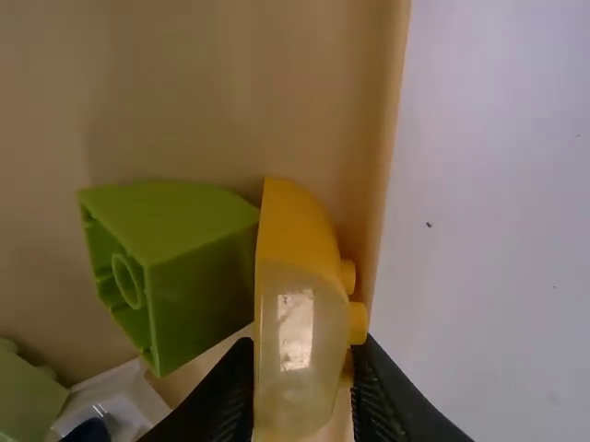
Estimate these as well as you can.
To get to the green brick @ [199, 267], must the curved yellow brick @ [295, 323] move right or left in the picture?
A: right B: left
B
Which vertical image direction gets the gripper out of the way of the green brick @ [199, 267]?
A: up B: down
B
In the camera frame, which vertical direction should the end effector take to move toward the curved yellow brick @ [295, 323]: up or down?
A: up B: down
A
